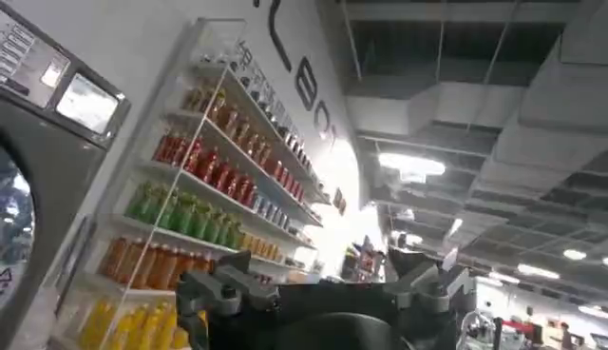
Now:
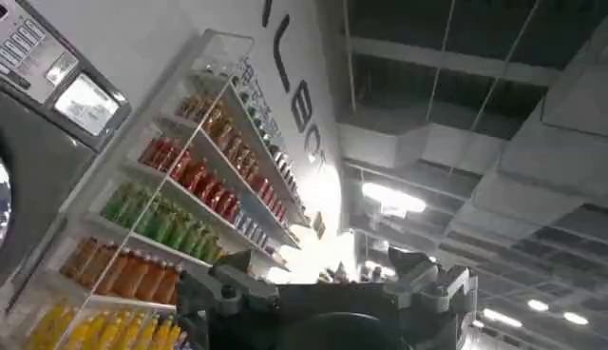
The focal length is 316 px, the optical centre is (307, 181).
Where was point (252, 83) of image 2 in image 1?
[251, 66]
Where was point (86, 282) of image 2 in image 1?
[123, 279]
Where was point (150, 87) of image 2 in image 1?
[152, 85]
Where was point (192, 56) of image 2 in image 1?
[187, 47]
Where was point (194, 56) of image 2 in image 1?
[189, 47]
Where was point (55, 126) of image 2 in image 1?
[61, 128]
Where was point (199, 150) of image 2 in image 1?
[209, 140]
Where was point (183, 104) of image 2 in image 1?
[186, 96]
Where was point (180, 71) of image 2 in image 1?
[179, 64]
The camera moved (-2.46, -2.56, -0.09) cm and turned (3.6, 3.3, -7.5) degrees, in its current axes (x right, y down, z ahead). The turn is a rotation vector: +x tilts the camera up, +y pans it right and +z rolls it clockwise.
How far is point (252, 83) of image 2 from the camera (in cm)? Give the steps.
Same point in image 1: (251, 66)
Lens distortion: small
Without the rotation = (251, 66) rotated by (-3.6, -3.3, 7.5) degrees = (248, 80)
Shift in x = 248 - 252 = -4 px, too small to triangulate
Estimated depth ~ 253.0 cm
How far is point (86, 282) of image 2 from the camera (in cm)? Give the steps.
Same point in image 1: (123, 279)
Lens distortion: small
Without the rotation = (123, 279) rotated by (-3.6, -3.3, 7.5) degrees = (80, 278)
Shift in x = 80 - 86 = -6 px, too small to triangulate
Estimated depth ~ 140.1 cm
